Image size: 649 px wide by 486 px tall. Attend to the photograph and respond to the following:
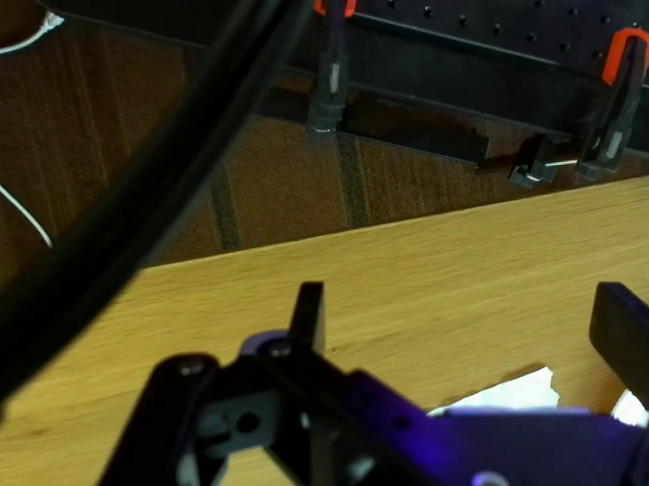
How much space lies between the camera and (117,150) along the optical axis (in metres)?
1.20

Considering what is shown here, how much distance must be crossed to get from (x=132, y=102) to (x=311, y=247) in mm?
922

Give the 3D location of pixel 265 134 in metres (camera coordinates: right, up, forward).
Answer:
(-0.146, 0.272, 1.257)

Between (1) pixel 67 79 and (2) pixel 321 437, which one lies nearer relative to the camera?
(2) pixel 321 437

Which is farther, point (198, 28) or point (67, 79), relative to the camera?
point (67, 79)

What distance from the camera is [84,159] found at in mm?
1196

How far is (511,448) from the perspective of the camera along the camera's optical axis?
81 mm

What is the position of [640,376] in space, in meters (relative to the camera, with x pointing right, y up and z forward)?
(0.084, -0.036, 0.126)

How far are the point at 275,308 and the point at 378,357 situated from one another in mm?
107

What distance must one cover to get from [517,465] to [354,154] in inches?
48.63

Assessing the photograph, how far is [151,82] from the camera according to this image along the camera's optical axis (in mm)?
1194

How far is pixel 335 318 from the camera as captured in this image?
456mm

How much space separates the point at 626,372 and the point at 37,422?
473 mm

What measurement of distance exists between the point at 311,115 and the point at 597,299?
0.807 feet

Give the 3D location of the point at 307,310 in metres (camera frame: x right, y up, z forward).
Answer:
(-0.004, -0.019, 0.136)

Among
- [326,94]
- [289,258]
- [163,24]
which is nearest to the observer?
[326,94]

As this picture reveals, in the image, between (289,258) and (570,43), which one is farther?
(289,258)

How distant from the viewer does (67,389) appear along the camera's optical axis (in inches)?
17.64

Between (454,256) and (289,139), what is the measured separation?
2.874 ft

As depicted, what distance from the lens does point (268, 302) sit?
450 mm

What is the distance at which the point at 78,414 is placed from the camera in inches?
17.73

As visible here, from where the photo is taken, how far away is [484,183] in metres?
1.31

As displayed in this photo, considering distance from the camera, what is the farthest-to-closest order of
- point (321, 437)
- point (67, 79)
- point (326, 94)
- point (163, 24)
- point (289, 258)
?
point (67, 79) → point (289, 258) → point (163, 24) → point (326, 94) → point (321, 437)
